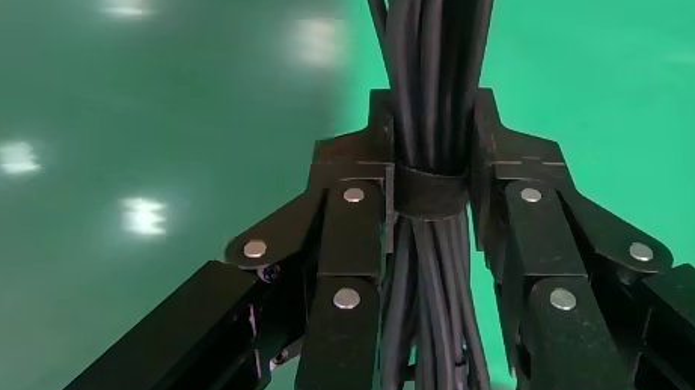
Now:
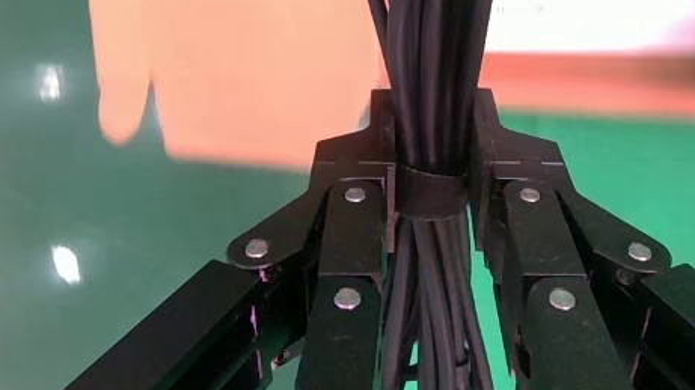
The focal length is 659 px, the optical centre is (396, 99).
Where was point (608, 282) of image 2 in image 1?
on the gripper
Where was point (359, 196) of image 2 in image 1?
on the gripper
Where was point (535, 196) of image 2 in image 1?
on the gripper
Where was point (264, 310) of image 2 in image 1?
on the gripper
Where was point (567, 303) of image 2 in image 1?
on the gripper
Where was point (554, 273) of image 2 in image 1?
on the gripper
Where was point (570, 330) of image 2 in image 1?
on the gripper
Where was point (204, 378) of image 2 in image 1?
on the gripper
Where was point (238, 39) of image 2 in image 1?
out of view
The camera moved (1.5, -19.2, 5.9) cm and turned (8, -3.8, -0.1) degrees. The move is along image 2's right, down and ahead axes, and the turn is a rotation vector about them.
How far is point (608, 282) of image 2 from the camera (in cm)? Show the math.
Same point in image 1: it moves with the camera, so can't triangulate
Estimated depth: about 10.8 cm
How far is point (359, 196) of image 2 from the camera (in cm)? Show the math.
Same point in image 1: it moves with the camera, so can't triangulate
Estimated depth: about 12.3 cm
